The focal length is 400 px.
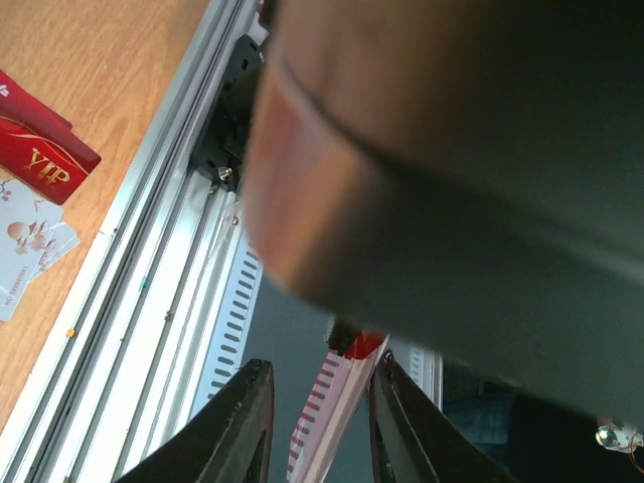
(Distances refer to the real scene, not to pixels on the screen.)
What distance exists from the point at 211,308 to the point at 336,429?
0.905ft

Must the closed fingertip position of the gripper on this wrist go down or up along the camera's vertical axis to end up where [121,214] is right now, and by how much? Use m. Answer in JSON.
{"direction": "up", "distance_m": 0.053}

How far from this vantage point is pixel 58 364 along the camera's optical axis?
0.27m

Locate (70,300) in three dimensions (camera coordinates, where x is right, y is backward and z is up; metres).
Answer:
(-0.178, -0.281, -0.044)

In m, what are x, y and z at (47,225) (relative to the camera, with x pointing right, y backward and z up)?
(-0.193, -0.277, 0.009)

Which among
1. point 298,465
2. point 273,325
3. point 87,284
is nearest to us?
point 298,465

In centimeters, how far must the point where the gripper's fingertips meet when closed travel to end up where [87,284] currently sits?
26.2

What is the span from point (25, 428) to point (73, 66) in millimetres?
266

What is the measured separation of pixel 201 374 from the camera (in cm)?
34.5

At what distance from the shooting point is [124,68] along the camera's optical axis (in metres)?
0.35

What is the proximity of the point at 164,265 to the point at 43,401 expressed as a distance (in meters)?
0.13

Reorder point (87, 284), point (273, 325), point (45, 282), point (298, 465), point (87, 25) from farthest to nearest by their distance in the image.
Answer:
point (273, 325) → point (87, 25) → point (87, 284) → point (45, 282) → point (298, 465)

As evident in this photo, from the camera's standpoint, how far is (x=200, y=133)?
39.9 centimetres

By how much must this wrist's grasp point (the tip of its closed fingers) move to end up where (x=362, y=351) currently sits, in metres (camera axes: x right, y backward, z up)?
(0.012, -0.016, 0.002)

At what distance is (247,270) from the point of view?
406 mm

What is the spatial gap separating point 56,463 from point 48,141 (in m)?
0.22

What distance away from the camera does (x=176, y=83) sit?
388 mm

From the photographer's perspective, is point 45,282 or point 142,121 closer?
point 45,282

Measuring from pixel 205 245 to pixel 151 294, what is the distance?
0.233 ft

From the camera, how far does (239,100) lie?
1.353 feet

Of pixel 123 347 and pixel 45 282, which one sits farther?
pixel 123 347

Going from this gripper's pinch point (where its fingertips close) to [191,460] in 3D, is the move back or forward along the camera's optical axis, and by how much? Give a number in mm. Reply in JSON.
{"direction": "back", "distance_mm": 41}

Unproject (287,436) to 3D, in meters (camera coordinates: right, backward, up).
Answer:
(-0.033, -0.404, -0.204)

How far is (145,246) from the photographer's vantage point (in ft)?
1.09

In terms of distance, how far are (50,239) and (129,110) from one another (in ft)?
0.44

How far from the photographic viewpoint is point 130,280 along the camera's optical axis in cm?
31.7

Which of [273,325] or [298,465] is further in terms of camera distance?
[273,325]
